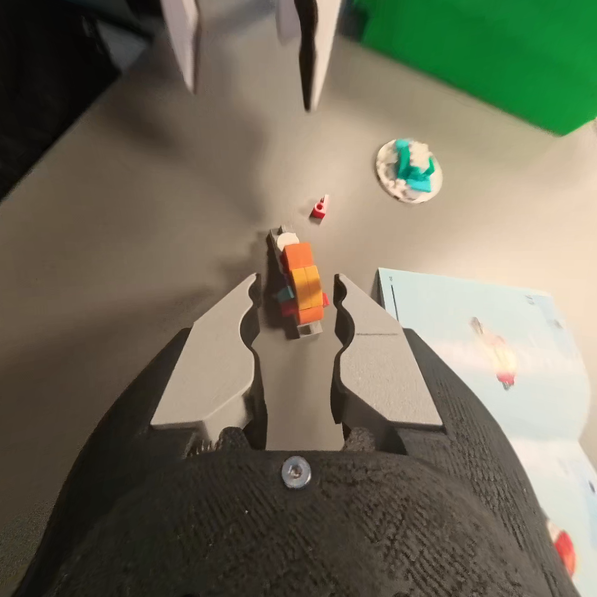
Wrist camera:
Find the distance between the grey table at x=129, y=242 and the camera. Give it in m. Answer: 0.162
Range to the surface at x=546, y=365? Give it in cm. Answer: 19.6
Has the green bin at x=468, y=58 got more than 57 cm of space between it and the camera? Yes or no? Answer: no
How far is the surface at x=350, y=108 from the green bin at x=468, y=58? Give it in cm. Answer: 13.0
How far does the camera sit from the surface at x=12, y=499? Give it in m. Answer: 0.122
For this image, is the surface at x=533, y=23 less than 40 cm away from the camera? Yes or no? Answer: yes
